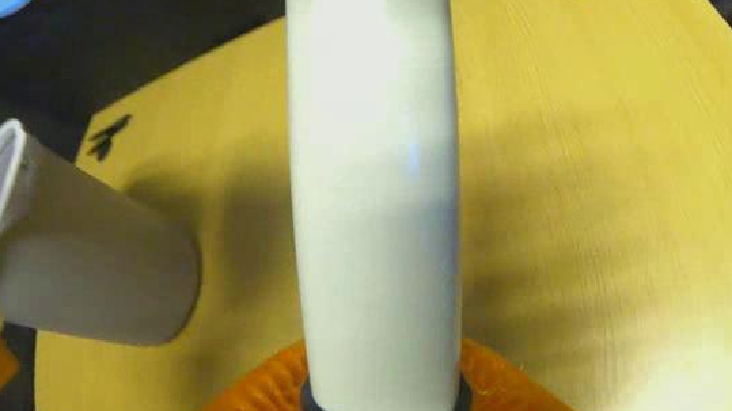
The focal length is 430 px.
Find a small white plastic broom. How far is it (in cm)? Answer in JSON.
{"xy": [374, 209], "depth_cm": 8.8}
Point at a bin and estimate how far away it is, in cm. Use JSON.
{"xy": [78, 243], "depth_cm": 29.7}
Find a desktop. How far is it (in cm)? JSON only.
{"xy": [662, 209], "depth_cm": 28.1}
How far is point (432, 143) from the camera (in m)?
0.09
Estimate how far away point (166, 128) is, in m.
0.63
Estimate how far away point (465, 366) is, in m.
0.11
